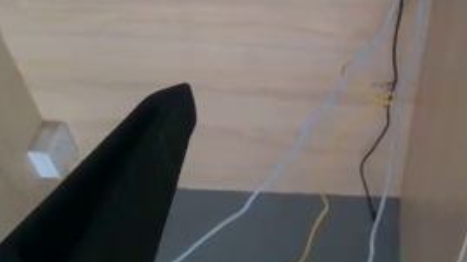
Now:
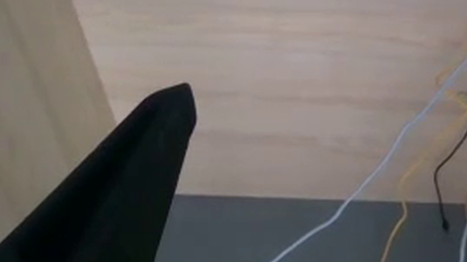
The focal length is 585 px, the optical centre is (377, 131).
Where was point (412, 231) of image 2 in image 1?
[333, 224]
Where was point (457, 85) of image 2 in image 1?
[369, 76]
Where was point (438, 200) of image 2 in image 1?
[365, 193]
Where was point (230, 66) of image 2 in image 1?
[143, 55]
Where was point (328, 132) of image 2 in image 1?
[251, 123]
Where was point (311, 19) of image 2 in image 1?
[217, 8]
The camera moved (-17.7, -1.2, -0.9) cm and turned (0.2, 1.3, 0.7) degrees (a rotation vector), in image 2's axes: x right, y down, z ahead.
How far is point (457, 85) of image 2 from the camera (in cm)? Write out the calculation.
Match in image 1: (369, 76)
Lens distortion: small
With the camera's turn undone = (369, 76) rotated by (-0.2, -1.3, -0.7) degrees = (355, 78)
Disparity in x = 355 - 457 = -102 px
Pixels from centre = 355 - 377 = -22 px
Depth = (focal length × move right - pixels from centre × move ahead) / disparity = (585 × (-17.7) - (-22) × (-0.9)) / (-102) = (-10354.5 - 19.8) / (-102) = -10374.3 / (-102) = 101.7 cm
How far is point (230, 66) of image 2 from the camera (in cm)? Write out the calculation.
Match in image 1: (143, 55)
Lens distortion: small
With the camera's turn undone = (143, 55) rotated by (-0.2, -1.3, -0.7) degrees = (127, 59)
Disparity in x = 127 - 230 = -103 px
Pixels from centre = 127 - 377 = -250 px
Depth = (focal length × move right - pixels from centre × move ahead) / disparity = (585 × (-17.7) - (-250) × (-0.9)) / (-103) = (-10354.5 - 225) / (-103) = -10579.5 / (-103) = 102.7 cm
